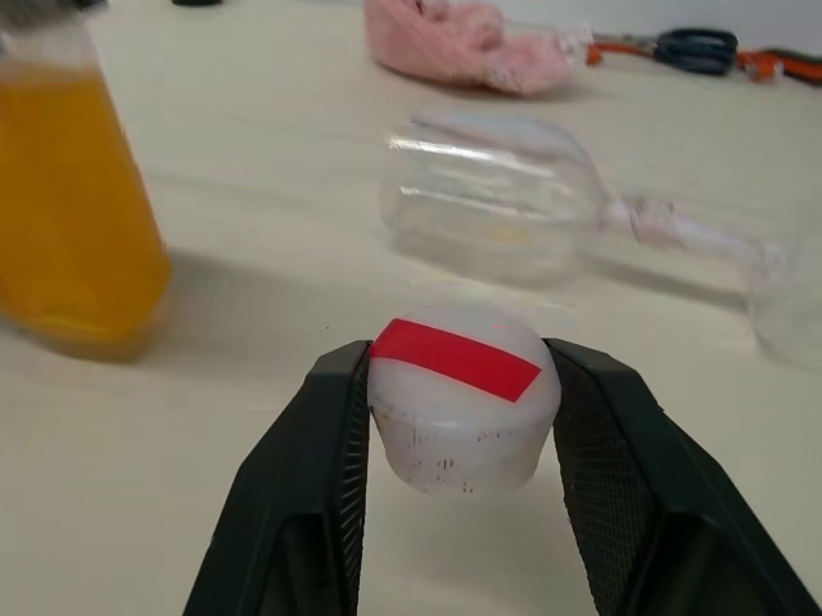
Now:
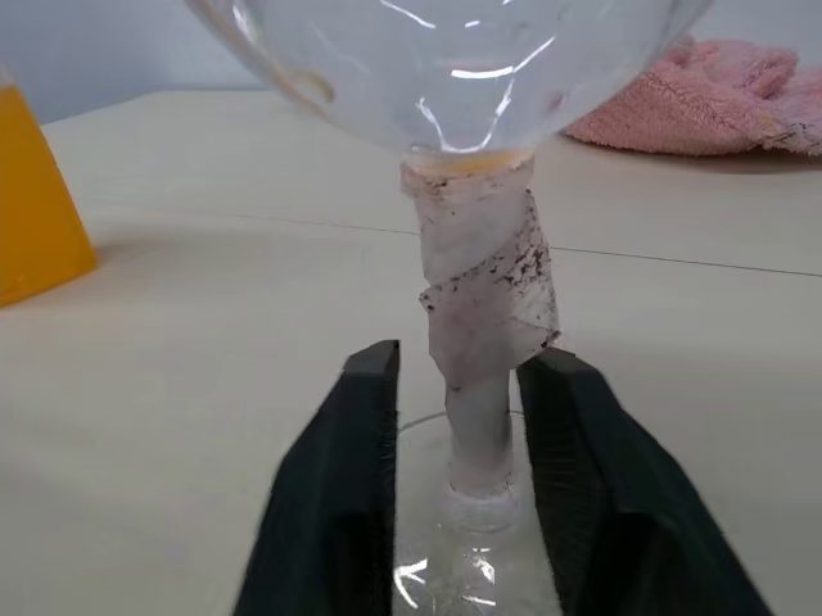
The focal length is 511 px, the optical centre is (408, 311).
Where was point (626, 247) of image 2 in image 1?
[374, 132]
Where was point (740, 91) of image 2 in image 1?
[466, 43]
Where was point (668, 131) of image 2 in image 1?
[421, 64]
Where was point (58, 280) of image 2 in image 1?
out of view
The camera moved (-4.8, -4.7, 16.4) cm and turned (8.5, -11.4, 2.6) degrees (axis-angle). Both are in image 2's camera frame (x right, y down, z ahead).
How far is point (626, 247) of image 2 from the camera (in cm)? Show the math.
Match in image 1: (374, 132)
Lens distortion: small
Corrected for the turn = (374, 132) rotated by (-8.5, 11.4, -2.6) degrees = (469, 212)
Shift in x = 469 - 626 = -157 px
Pixels from centre = 469 - 408 = 61 px
Depth = (focal length × move right - pixels from centre × move ahead) / shift = (511 × (-4.8) - 61 × 16.4) / (-157) = (-2452.8 - 1000.4) / (-157) = -3453.2 / (-157) = 22.0 cm
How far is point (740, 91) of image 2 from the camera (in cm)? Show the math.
Match in image 1: (466, 43)
Lens distortion: small
Corrected for the turn = (466, 43) rotated by (-8.5, 11.4, -2.6) degrees = (555, 121)
Shift in x = 555 - 740 = -185 px
Pixels from centre = 555 - 408 = 147 px
Depth = (focal length × move right - pixels from centre × move ahead) / shift = (511 × (-4.8) - 147 × 16.4) / (-185) = (-2452.8 - 2410.8) / (-185) = -4863.6 / (-185) = 26.3 cm
